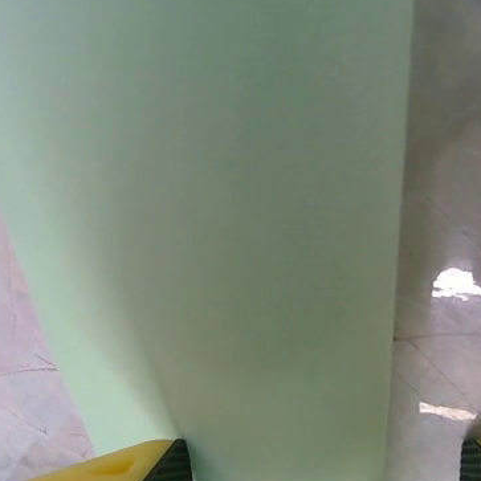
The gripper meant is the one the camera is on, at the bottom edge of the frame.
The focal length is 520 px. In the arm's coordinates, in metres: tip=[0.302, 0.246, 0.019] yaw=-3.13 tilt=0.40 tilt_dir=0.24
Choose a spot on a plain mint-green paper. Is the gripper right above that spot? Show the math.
Plain mint-green paper: pixel (182, 114)
Spot straight below the gripper: (343, 430)
Error right in the image ≈ -0.024 m
Error up in the image ≈ 0.058 m
Image right, in the arm's axes = (cos(yaw), sin(yaw)) = (cos(-3.13), sin(-3.13)) = (-1.000, -0.012)
Image up, in the arm's axes = (-sin(yaw), cos(yaw)) = (0.012, -1.000)
Move = error right × image right + error up × image up = -0.024 × (-1.000, -0.012) + 0.058 × (0.012, -1.000) = (0.025, -0.058) m
New position = tip + move = (0.302, 0.246) + (0.025, -0.058) = (0.327, 0.188) m
Distance to move = √(0.025² + (-0.058)²) = 0.063 m
Lined up (within 0.02 m)? 0.063 ≥ 0.02, so no
